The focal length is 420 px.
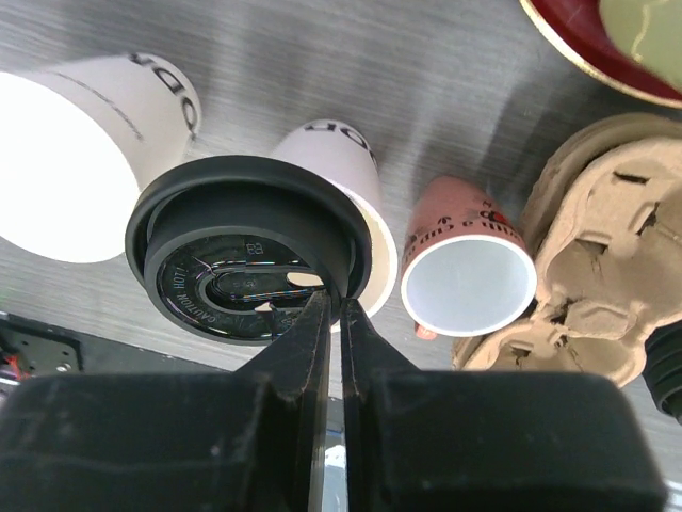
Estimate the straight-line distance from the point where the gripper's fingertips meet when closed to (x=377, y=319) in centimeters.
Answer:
21.5

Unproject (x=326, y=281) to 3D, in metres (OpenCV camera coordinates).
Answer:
(-0.005, 0.008, 0.136)

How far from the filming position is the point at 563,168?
208mm

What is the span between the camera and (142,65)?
22.3 cm

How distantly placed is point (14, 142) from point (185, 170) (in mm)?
97

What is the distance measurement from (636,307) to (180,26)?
31.2 centimetres

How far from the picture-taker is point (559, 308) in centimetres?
24.4

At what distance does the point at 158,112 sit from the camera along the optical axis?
0.679ft

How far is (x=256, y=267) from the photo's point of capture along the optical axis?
141 mm

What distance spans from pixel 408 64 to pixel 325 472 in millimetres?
472

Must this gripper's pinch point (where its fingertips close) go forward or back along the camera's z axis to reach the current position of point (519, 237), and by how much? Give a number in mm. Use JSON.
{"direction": "forward", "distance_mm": 61}

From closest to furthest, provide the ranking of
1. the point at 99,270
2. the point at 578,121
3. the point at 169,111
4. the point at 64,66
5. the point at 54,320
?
the point at 64,66 < the point at 169,111 < the point at 578,121 < the point at 99,270 < the point at 54,320

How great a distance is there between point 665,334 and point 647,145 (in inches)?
8.41

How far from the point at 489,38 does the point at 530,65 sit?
0.028m

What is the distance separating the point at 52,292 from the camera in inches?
14.88

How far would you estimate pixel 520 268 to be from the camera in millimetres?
214

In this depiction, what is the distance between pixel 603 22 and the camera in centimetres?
19.5

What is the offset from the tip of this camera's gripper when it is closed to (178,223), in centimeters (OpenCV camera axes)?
(-4.7, -2.8, -2.2)

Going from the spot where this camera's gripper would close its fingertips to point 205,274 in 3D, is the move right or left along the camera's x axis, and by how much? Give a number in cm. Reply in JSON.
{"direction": "left", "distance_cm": 4.4}

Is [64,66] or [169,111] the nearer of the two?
[64,66]

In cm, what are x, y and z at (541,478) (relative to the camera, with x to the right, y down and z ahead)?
(1.4, 1.6, 2.9)

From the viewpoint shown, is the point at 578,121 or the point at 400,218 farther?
the point at 400,218

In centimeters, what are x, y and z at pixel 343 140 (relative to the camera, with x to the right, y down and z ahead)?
(0.1, -6.4, 23.3)

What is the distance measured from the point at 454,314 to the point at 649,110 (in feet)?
0.533

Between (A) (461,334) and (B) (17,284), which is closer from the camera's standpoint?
(A) (461,334)

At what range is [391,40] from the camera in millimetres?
231

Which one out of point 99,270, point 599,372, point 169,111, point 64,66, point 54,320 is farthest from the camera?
point 54,320
